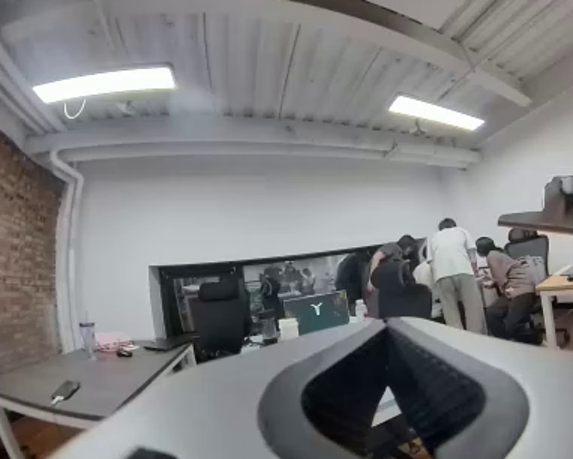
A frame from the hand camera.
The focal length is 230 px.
What's the depth of the surface at x=201, y=99 in this frame? Measure in metres.
Answer: around 2.14 m
What's the depth of the surface at x=312, y=242 in this frame? Measure in metres.
Answer: around 2.63 m
What's the depth of the surface at x=470, y=93 in this frame? Measure in metres.
Answer: around 1.72 m
What's the depth of the surface at x=219, y=282 in this frame? Measure in metres.
Answer: around 2.24 m
